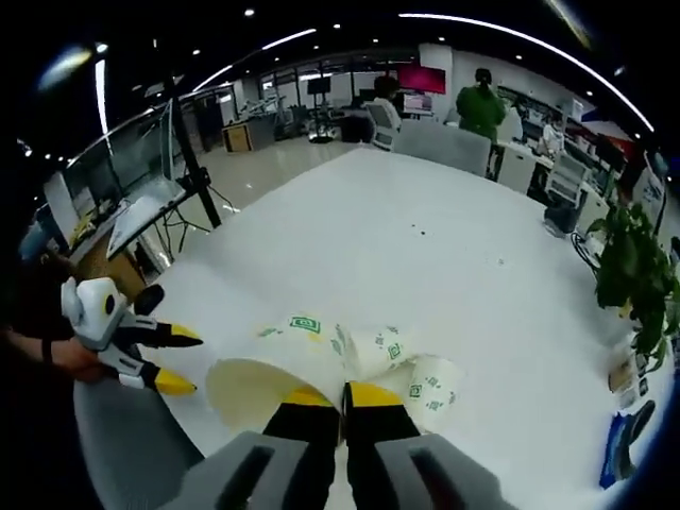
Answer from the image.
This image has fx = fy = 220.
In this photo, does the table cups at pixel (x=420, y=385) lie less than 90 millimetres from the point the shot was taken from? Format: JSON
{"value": false}

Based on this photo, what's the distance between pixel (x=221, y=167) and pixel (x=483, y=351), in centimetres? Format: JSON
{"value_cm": 475.2}

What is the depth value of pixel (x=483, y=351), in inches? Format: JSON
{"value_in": 11.3}

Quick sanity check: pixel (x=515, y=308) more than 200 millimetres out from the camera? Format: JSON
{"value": true}

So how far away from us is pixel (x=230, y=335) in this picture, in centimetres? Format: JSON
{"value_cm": 33.5}

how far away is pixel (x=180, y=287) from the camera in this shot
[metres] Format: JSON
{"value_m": 0.416}

